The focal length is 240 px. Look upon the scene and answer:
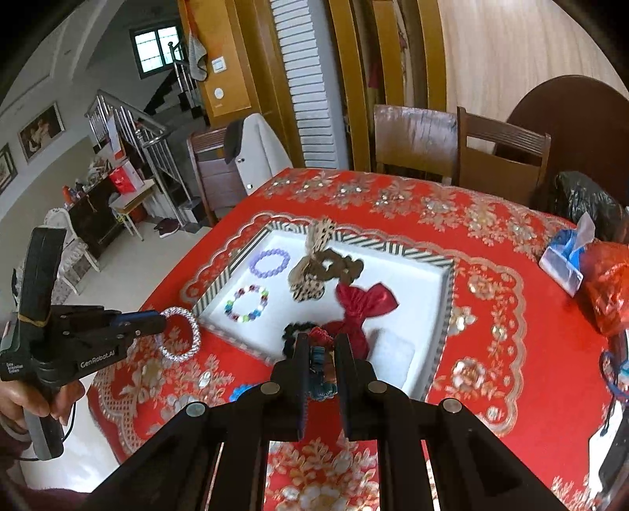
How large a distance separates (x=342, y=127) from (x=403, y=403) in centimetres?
129.7

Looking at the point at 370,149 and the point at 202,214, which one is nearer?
the point at 370,149

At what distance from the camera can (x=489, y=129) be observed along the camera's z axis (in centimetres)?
56.5

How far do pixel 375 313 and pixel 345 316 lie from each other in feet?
0.126

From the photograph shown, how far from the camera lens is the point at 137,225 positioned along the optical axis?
2.475m

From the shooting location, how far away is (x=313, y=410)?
0.247 m

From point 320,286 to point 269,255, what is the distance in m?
0.126

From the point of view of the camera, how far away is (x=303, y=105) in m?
0.930

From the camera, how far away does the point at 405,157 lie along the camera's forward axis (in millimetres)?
870

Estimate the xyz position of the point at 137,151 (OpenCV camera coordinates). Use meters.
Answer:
(-2.003, -1.428, 1.863)

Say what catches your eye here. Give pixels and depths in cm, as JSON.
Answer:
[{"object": "multicoloured scrunchie", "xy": [321, 374], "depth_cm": 11.4}]

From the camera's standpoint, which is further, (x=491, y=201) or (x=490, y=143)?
(x=490, y=143)

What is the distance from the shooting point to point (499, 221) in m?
0.409

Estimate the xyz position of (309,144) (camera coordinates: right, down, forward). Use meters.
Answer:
(-0.038, -0.682, 1.094)

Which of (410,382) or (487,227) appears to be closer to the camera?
(410,382)

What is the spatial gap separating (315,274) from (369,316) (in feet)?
0.357

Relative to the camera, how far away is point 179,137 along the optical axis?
2405mm

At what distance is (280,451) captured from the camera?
219mm
